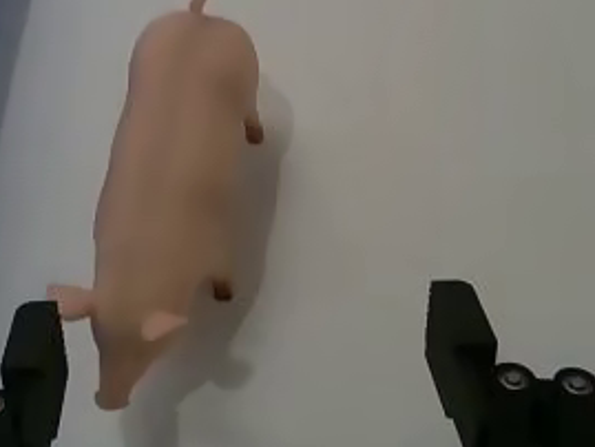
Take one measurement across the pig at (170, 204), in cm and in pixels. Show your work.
True span ≈ 9.1 cm
Edge pixels: (99, 405), (235, 24)
Apparent span = √((235 − 99)² + (405 − 24)²) = 405 px
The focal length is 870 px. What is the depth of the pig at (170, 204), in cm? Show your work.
Depth = focal length × true span / apparent span = 870 × 9.1 / 405 = 19.5 cm
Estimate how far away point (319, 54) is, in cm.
25.4
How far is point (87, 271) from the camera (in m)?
0.232
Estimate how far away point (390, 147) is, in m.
0.238
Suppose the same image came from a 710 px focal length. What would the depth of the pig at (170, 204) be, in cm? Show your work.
Depth = focal length × true span / apparent span = 710 × 9.1 / 405 = 16.0 cm
